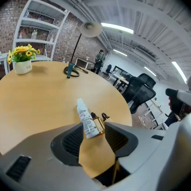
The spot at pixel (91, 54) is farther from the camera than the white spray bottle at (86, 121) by 317.1 cm.
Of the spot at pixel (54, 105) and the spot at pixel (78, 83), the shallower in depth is the spot at pixel (54, 105).
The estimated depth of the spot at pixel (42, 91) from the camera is 19.2 cm.
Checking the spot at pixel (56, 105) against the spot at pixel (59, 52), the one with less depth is the spot at pixel (56, 105).
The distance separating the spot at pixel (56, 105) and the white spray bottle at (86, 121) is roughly 12.9 cm.
